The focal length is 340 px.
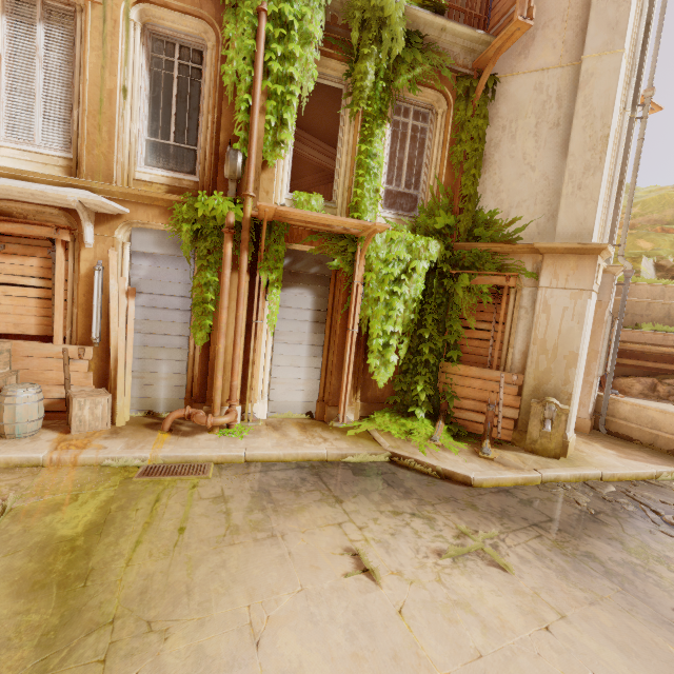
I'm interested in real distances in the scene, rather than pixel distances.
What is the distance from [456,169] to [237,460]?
8.01 meters

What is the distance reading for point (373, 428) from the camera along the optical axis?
25.6ft

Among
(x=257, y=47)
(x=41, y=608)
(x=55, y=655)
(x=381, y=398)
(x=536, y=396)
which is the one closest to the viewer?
(x=55, y=655)

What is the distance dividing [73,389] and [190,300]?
2.75 metres

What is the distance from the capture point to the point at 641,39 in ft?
27.6

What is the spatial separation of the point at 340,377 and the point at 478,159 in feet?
20.0

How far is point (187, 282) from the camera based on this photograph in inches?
281

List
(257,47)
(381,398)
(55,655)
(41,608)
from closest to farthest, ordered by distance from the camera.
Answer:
(55,655) < (41,608) < (257,47) < (381,398)

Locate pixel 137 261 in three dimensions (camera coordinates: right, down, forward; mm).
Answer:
(-4062, -1533, 6859)

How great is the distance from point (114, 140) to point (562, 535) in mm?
10012

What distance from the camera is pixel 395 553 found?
13.5ft

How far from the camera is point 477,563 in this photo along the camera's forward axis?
4070mm

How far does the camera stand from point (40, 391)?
19.1 feet

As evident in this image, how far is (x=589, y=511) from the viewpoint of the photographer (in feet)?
18.1

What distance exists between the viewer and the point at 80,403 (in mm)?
5984

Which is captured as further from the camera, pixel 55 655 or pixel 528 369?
pixel 528 369

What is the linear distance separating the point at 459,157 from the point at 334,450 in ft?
23.8

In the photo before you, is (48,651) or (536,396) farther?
(536,396)

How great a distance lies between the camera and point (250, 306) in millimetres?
7281

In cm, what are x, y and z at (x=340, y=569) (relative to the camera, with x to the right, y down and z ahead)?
(4, 260, 377)

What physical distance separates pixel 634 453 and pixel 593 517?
4.00m

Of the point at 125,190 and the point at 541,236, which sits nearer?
the point at 125,190

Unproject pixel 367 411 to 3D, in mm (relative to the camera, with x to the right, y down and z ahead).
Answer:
(765, 1893, 8594)
